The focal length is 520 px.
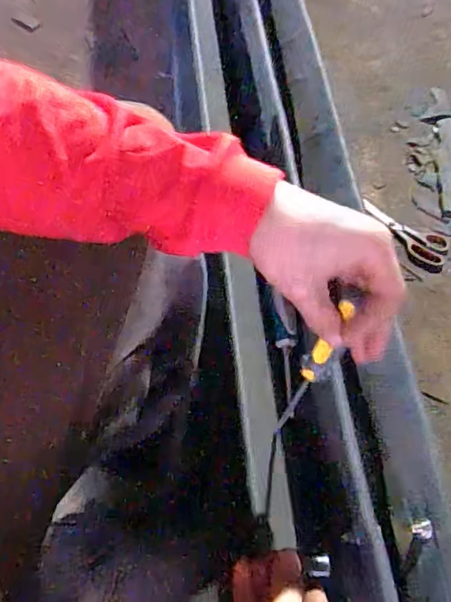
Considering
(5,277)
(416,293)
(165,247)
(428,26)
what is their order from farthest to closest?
1. (428,26)
2. (416,293)
3. (5,277)
4. (165,247)

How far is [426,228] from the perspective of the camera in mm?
967

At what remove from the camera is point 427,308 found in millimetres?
877

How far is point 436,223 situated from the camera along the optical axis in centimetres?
97.2

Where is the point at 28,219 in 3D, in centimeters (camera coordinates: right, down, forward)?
(-12.7, -5.2, 33.7)

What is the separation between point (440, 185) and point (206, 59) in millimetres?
505

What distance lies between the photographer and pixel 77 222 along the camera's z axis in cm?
33.9

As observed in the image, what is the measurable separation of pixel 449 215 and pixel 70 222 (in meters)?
0.837

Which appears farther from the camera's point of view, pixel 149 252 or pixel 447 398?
pixel 447 398

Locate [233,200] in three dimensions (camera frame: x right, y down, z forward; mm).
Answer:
(5, -62, 322)

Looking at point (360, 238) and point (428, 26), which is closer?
point (360, 238)

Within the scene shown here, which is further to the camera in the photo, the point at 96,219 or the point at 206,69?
the point at 206,69

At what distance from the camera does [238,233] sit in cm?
34.1

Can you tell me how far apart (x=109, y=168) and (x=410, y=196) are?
0.807m

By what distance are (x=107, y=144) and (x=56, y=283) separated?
0.431 ft

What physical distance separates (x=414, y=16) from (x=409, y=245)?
2.489ft

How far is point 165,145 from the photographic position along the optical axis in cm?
31.1

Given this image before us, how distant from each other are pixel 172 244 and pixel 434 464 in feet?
0.953

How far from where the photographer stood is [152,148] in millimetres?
311

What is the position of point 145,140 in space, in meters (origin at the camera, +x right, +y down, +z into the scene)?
(-0.048, -0.096, 0.315)

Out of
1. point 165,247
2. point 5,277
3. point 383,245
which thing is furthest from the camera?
point 5,277

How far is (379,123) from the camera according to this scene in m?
1.108

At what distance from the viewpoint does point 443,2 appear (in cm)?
136.0
